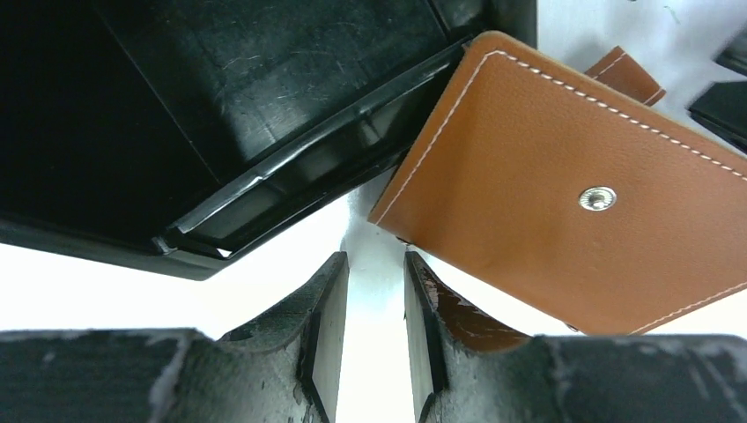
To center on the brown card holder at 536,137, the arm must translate right.
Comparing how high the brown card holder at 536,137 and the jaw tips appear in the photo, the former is higher.
